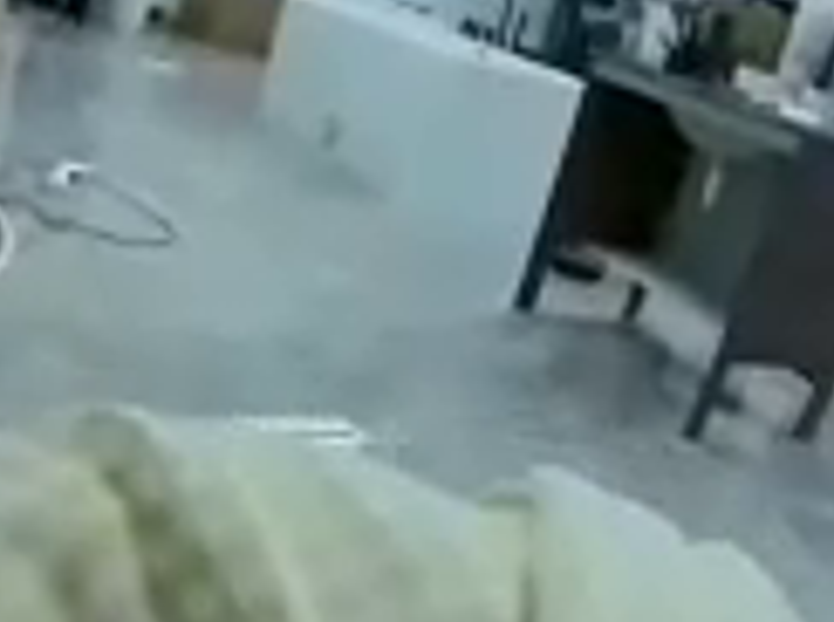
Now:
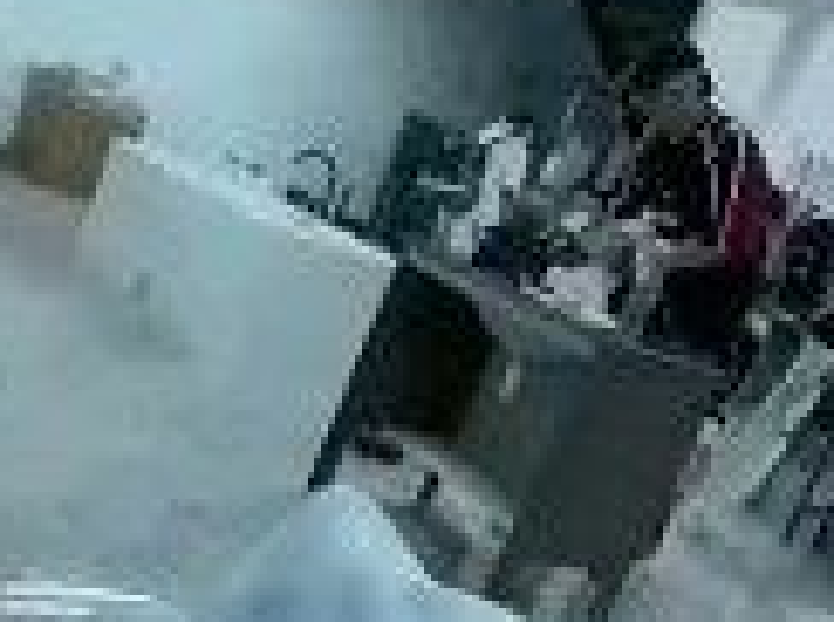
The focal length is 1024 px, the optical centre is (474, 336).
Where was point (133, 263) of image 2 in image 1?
[319, 110]
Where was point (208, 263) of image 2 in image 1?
[391, 104]
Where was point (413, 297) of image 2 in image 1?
[605, 113]
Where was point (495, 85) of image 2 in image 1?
out of view
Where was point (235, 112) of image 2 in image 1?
out of view
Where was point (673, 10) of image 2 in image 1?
out of view
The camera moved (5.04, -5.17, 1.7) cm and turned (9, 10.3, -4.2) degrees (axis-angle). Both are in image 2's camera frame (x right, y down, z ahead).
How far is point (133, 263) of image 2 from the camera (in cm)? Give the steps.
In image 1: (319, 110)
Lens distortion: too large to triangulate
Depth by eye ≈ 382.8 cm
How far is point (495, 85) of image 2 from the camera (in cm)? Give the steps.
In image 1: out of view, so can't triangulate
Depth by eye ≈ 521.3 cm
